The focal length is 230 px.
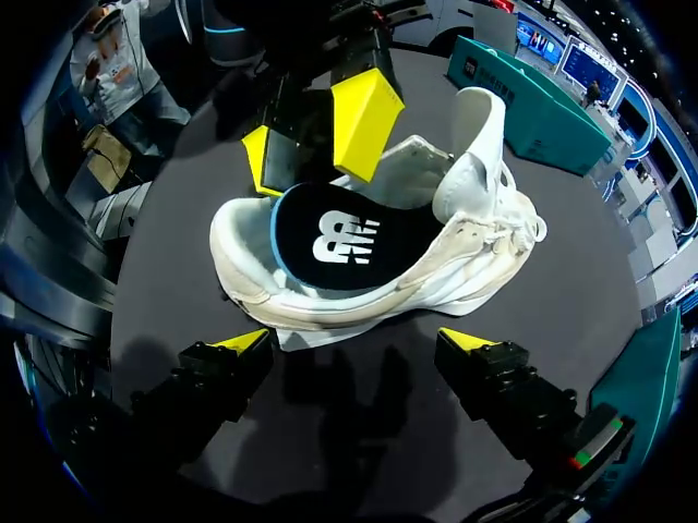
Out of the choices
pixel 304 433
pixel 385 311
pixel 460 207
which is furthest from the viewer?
pixel 304 433

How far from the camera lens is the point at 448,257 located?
110mm

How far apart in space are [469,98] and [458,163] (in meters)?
0.04

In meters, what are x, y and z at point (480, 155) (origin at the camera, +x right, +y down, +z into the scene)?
(0.049, -0.037, 0.075)

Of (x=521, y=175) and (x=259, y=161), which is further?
(x=521, y=175)

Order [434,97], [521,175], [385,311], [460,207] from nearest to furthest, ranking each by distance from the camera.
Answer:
[460,207], [385,311], [521,175], [434,97]

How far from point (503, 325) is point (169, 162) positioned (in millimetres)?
504

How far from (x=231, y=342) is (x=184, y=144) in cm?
38.0

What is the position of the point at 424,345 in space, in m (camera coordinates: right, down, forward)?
(0.060, 0.081, 0.179)

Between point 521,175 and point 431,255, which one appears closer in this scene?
point 431,255

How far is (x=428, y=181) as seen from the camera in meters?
0.14

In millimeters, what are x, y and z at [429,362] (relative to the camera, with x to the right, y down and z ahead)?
(64, 95, 173)

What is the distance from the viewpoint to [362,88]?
0.07 m

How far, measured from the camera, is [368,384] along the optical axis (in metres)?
0.16

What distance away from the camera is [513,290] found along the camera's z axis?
20.4 centimetres

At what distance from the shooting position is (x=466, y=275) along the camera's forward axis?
0.14 metres

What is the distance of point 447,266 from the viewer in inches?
4.46

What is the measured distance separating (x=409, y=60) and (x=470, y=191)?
2.319 ft

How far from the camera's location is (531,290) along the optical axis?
0.20m

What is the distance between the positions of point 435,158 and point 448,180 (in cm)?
4.8

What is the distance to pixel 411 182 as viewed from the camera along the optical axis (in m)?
0.14

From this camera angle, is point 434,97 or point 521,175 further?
point 434,97

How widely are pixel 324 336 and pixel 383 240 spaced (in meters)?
0.09
